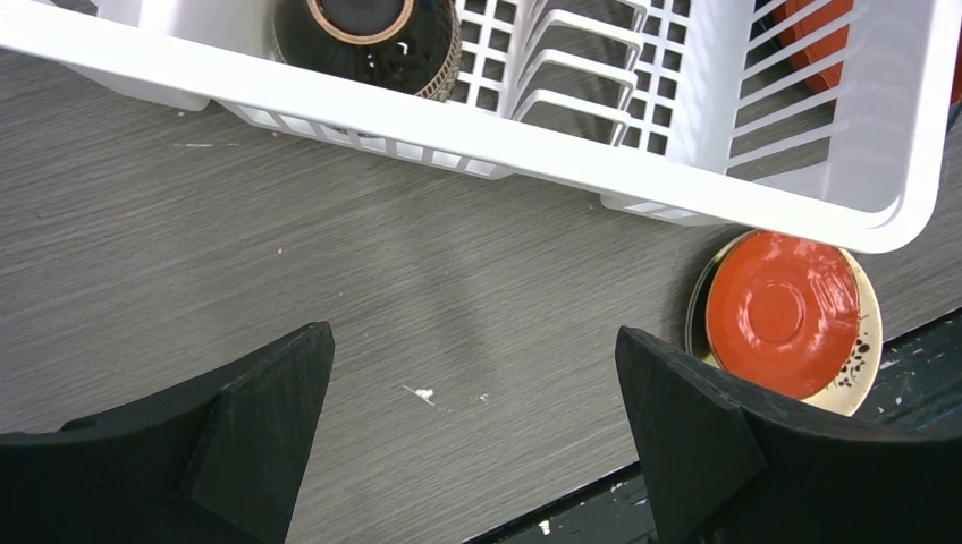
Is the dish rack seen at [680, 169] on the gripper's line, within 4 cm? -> no
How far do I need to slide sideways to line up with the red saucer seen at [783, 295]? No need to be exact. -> Centering the tool tip on the red saucer seen at [783, 295] calls for a sideways translation of 21 cm right.
